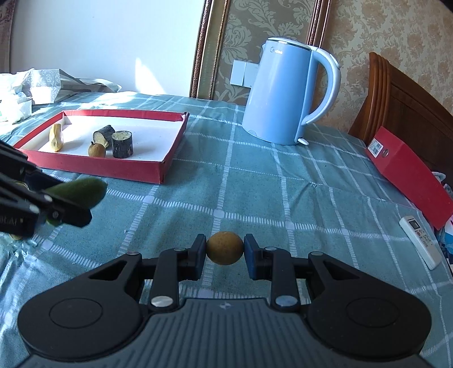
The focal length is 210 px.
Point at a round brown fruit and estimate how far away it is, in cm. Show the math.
Pixel: (224, 247)
Opposite edges: (224, 231), (224, 265)
Apparent size = 265 - 231 = 34 px
Real size ≈ 2.3 cm
Depth = focal length * real size / apparent size = 210 * 2.3 / 34 = 14.2 cm
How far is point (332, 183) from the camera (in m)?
0.36
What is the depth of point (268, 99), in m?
0.42
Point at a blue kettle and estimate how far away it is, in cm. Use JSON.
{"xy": [277, 117], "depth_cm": 42.4}
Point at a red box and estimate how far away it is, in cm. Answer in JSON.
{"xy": [158, 132], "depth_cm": 38.5}
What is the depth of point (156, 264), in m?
0.08
